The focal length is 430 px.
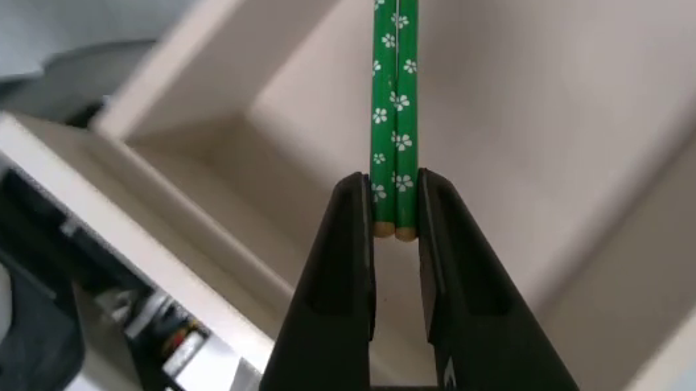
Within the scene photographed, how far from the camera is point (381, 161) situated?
0.12 metres

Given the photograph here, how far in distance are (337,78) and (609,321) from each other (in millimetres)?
285

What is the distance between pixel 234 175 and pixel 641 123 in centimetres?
37.4

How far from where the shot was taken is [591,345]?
291 mm

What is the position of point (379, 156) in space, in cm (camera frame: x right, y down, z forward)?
(0.9, -1.1, 12.6)

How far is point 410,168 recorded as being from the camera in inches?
4.92

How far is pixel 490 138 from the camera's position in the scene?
0.39m

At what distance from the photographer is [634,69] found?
1.251 feet

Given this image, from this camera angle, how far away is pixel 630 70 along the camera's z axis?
1.253 ft

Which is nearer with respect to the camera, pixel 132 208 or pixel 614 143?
pixel 132 208

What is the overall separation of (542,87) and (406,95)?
31.2 cm

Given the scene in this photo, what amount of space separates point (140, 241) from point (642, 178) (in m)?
0.40

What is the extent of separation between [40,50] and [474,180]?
77.1cm

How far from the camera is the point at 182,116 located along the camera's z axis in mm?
307

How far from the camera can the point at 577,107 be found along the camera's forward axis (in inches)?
15.28

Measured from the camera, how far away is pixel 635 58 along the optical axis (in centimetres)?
38.0

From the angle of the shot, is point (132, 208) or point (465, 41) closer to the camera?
point (132, 208)

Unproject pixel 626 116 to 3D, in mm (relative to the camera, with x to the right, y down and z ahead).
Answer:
(255, -72, 386)

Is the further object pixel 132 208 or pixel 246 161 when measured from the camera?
pixel 246 161

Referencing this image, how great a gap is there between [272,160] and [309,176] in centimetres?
3.7

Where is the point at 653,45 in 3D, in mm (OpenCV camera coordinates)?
(273, -134, 376)
